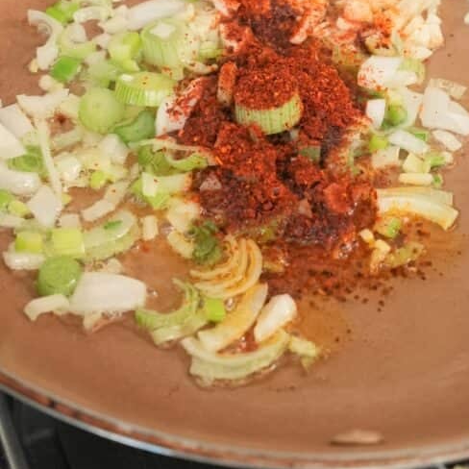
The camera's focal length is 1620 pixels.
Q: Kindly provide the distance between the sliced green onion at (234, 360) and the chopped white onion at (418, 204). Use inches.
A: ~2.9 inches
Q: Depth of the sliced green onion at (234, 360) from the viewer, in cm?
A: ~42.4 centimeters
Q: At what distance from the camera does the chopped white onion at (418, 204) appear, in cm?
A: ~46.6 centimeters
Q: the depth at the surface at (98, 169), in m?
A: ~0.465 meters
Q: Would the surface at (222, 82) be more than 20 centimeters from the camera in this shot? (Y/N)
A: Y
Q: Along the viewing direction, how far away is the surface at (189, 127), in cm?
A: ~47.2 centimeters
